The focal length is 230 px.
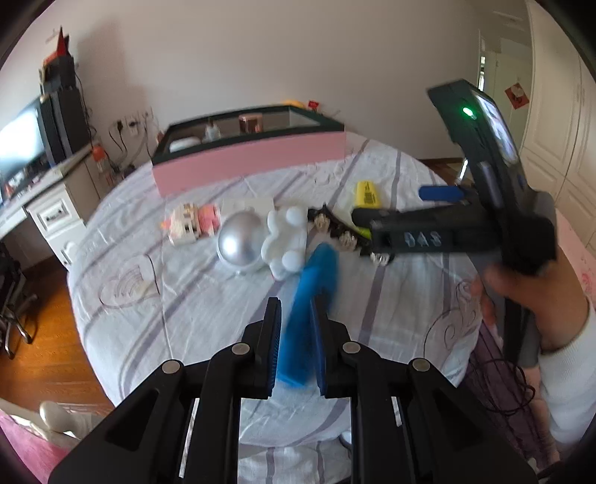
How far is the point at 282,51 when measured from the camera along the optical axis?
1.041 m

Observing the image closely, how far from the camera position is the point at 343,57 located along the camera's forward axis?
1.178 meters

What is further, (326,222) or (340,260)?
(326,222)

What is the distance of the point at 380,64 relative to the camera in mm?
1287

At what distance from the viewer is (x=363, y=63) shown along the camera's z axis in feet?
4.106

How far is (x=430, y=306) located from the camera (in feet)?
0.468

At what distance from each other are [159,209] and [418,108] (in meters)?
2.354

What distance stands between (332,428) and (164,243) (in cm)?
20.5

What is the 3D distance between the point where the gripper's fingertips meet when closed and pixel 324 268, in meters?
0.036

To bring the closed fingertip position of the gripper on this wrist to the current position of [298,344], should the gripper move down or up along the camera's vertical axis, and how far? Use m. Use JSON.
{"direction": "down", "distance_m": 0.019}

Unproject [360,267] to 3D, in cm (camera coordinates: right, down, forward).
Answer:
(5.3, 1.7, 17.6)

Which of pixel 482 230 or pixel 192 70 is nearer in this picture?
pixel 482 230

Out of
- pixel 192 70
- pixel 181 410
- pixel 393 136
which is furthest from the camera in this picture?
pixel 393 136

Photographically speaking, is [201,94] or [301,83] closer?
[201,94]

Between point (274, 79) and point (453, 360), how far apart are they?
1.541m

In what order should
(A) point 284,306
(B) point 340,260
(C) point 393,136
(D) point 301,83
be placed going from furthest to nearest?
(C) point 393,136, (D) point 301,83, (B) point 340,260, (A) point 284,306

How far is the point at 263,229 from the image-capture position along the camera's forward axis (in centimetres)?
14.8

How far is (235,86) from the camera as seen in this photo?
43.21 inches

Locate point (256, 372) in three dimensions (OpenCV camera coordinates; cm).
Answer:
(-1.2, 4.3, 6.8)

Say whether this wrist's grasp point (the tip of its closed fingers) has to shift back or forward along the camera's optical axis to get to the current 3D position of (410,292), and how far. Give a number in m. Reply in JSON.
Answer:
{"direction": "forward", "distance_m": 0.023}

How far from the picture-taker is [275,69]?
1115 millimetres

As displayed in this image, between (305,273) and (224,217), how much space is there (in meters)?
0.090

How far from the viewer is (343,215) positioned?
9.02 inches

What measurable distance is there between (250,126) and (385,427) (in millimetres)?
431

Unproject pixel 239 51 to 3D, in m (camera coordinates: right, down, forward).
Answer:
(-0.309, -1.129, 0.954)

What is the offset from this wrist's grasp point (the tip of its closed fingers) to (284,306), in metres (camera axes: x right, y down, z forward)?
(-0.005, 0.006, 0.019)

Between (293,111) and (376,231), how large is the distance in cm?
43.8
